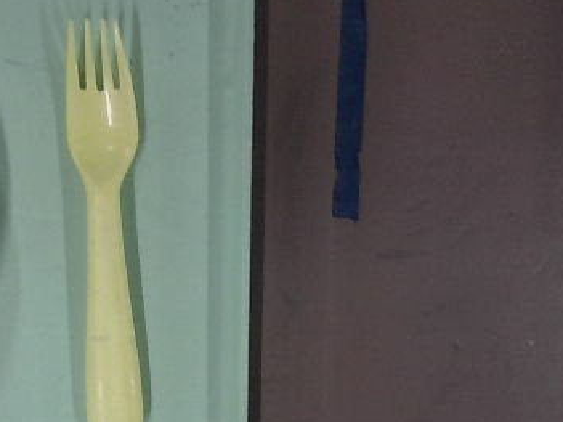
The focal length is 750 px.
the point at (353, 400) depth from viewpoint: 31 centimeters
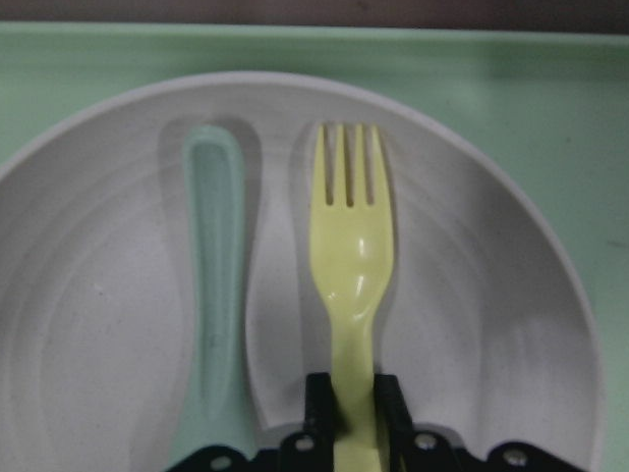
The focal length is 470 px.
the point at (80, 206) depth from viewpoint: 14 centimeters
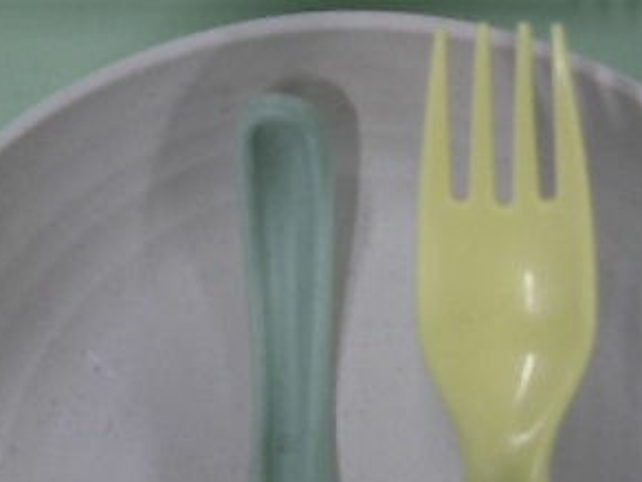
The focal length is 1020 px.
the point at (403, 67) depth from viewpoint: 17 centimeters
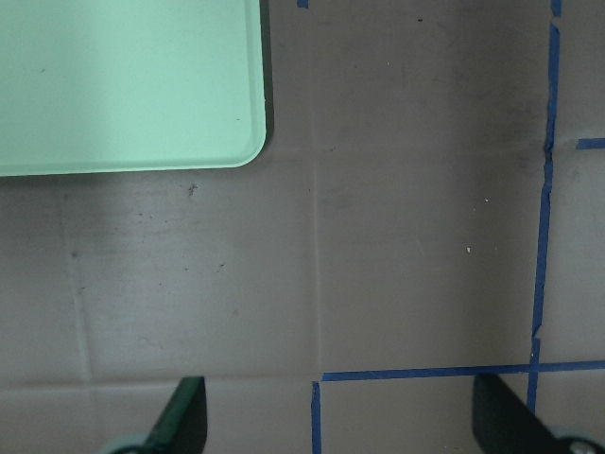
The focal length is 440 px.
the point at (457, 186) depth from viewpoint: 44 centimeters
